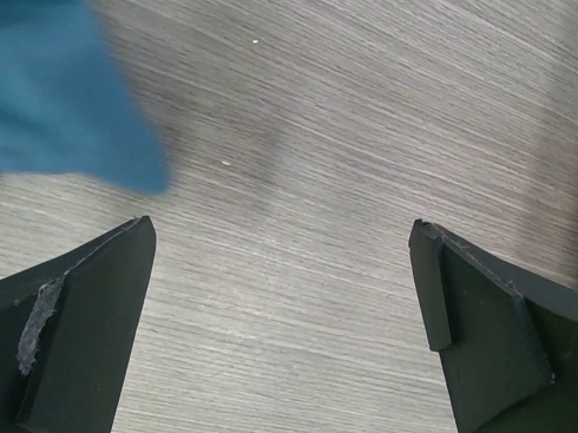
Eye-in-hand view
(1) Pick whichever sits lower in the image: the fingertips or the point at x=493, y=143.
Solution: The fingertips.
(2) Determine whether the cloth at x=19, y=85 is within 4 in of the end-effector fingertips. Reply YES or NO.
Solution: NO.
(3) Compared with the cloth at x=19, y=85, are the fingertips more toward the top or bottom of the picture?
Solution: Bottom.
